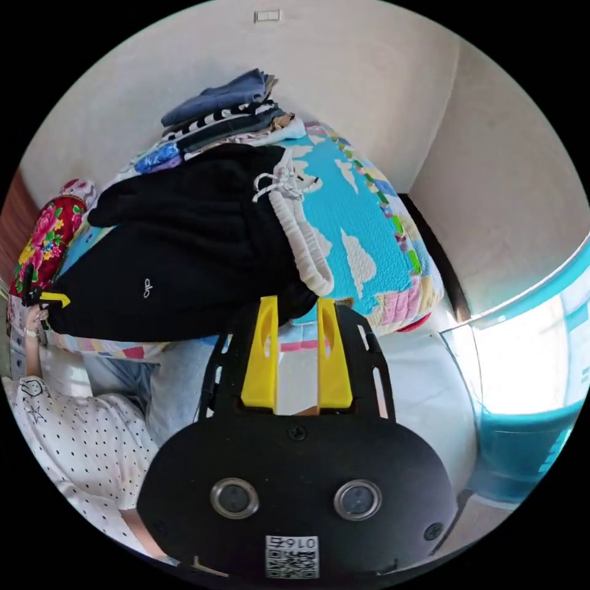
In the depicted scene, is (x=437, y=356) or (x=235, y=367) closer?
(x=235, y=367)

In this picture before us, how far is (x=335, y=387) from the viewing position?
6.4 cm

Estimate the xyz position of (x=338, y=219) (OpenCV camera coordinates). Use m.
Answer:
(0.086, -0.175, 0.345)

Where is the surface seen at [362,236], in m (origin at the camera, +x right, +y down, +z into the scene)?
(0.133, -0.133, 0.329)

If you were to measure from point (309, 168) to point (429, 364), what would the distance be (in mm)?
1376

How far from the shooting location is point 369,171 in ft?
1.462

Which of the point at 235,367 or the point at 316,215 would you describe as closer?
the point at 235,367

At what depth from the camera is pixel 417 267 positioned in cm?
30.5

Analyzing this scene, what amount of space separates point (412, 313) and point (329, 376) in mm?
361

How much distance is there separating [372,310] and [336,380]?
0.776ft

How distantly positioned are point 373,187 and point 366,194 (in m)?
0.055

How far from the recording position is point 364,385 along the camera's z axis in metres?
0.064

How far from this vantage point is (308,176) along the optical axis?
1.365 feet

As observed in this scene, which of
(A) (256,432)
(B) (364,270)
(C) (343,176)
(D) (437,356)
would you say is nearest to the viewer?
(A) (256,432)

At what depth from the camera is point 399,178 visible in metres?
1.261

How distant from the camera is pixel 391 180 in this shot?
1290 mm

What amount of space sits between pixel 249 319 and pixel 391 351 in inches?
47.12

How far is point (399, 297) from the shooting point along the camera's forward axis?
30.6 centimetres

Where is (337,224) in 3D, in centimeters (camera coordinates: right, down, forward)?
(8.1, -16.1, 33.9)

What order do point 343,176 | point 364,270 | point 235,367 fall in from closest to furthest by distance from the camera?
1. point 235,367
2. point 364,270
3. point 343,176

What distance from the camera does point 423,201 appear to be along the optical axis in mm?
1253

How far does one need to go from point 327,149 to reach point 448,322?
151.5 cm

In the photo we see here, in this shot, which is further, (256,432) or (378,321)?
(378,321)
